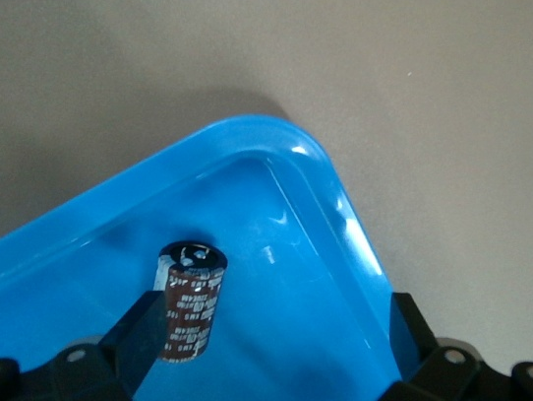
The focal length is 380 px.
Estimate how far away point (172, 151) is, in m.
0.140
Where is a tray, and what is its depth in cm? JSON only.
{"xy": [250, 184], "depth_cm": 18.2}
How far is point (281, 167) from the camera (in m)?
0.167
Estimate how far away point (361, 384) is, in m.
0.233
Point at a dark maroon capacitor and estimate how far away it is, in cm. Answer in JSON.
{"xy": [191, 270], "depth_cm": 15.9}
